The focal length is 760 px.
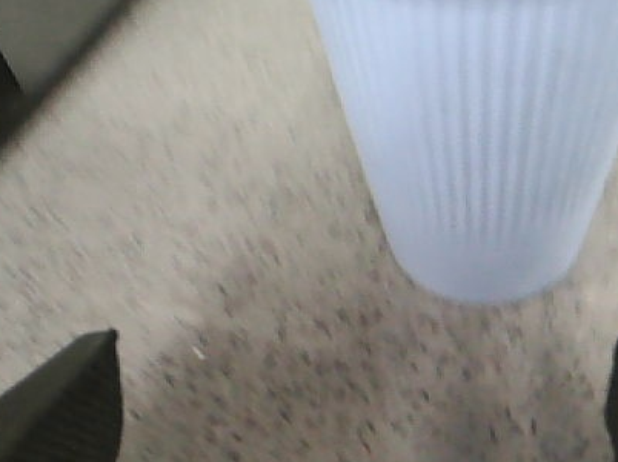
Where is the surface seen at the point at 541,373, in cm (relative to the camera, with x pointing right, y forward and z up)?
(5.8, 19.0, -3.6)

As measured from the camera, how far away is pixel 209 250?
23.2 cm

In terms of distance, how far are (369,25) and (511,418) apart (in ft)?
0.332

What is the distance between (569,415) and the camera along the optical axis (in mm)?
182

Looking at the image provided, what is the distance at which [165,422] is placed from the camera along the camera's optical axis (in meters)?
0.197

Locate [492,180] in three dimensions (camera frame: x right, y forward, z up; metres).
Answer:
(0.040, 0.162, 0.011)

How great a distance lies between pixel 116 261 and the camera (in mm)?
235

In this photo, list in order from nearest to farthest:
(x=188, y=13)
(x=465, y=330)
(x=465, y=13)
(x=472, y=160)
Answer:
(x=465, y=13) < (x=472, y=160) < (x=465, y=330) < (x=188, y=13)

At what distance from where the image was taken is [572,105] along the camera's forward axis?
0.144 meters

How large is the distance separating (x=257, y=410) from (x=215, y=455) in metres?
0.014

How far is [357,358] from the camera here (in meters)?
0.200

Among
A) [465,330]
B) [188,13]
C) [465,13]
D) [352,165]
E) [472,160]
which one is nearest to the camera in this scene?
[465,13]

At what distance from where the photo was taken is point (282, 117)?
0.889 feet

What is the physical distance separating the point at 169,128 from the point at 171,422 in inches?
4.57

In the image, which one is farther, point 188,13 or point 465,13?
point 188,13

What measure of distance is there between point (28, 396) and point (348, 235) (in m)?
0.142

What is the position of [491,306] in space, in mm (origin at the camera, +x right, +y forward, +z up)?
(49, 205, -20)

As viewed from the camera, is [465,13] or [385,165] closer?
[465,13]

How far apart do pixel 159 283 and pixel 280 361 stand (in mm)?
47

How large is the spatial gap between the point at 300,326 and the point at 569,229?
0.076 m

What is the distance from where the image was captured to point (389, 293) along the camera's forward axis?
21.3cm

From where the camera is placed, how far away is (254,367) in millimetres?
203

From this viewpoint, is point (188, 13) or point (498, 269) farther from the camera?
point (188, 13)
